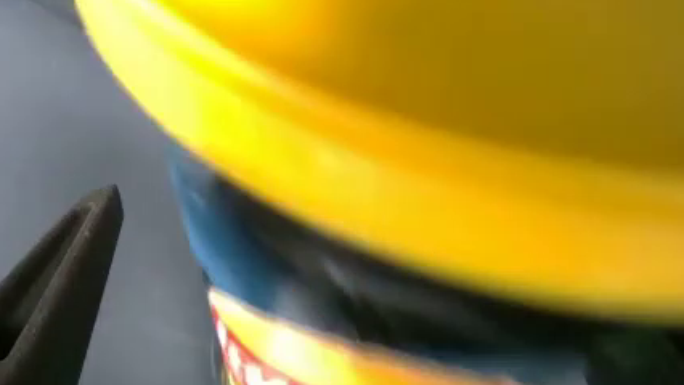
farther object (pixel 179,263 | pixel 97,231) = Pixel 179,263
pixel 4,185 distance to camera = 28.0 cm
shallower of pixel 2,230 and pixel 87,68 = Pixel 2,230
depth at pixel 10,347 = 7.7 cm
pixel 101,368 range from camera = 23.0 cm
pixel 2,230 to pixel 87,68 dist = 13.7 cm
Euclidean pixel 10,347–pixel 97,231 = 2.9 cm
